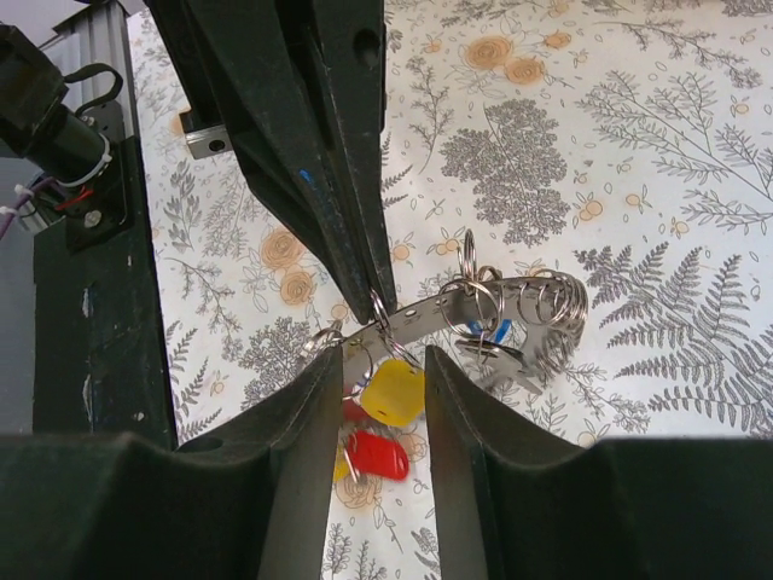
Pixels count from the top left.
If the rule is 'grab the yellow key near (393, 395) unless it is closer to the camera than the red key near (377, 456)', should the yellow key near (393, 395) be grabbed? no
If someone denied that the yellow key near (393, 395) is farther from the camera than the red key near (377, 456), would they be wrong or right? right
